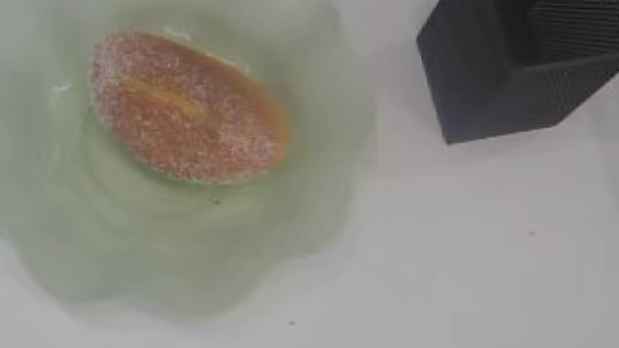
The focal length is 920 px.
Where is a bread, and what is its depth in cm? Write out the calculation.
Location: (189, 117)
Edge pixels: (91, 73), (284, 157)
Size in pixels = sqrt((284 - 91)^2 + (157 - 73)^2) = 210 px
True size ≈ 11.1 cm
Depth = focal length * true size / size in pixels = 920 * 11.1 / 210 = 48.6 cm
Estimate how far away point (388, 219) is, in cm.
52.6
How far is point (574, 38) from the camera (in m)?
0.510
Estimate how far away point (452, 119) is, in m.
0.527
